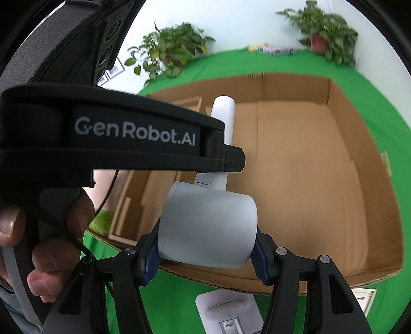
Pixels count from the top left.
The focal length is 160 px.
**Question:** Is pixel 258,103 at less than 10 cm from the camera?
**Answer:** no

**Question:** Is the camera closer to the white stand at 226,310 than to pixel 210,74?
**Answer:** yes

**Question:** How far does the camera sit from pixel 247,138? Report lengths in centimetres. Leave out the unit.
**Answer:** 27.5

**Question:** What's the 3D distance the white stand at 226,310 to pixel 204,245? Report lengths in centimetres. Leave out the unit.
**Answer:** 13.4

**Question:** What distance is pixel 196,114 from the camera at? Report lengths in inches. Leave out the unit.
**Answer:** 2.4

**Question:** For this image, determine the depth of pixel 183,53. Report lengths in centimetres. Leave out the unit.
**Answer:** 74.2

